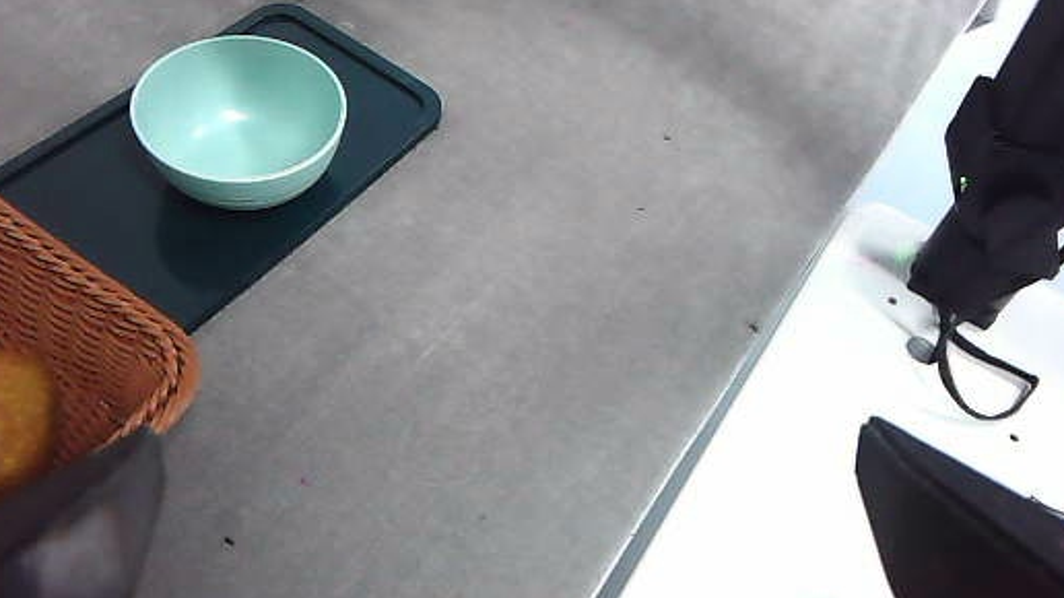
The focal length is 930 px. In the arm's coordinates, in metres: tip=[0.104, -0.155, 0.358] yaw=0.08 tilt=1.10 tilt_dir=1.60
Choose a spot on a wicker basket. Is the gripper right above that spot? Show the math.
Wicker basket: at (50, 291)
Spot straight below the gripper: below the picture
Error right in the picture ≈ -0.205 m
Error up in the picture ≈ 0.227 m
Picture right, in the arm's axes = (cos(yaw), sin(yaw)) = (cos(0.08), sin(0.08)) = (0.997, 0.080)
Picture up, in the arm's axes = (-sin(yaw), cos(yaw)) = (-0.080, 0.997)
Move = error right * picture right + error up * picture up = -0.205 * (0.997, 0.080) + 0.227 * (-0.080, 0.997) = (-0.223, 0.210) m
New position = tip + move = (0.104, -0.155) + (-0.223, 0.210) = (-0.119, 0.055) m
Distance to move = sqrt((-0.223)^2 + 0.210^2) = 0.306 m
Lined up (within 0.02 m)? 0.306 >= 0.02, so no
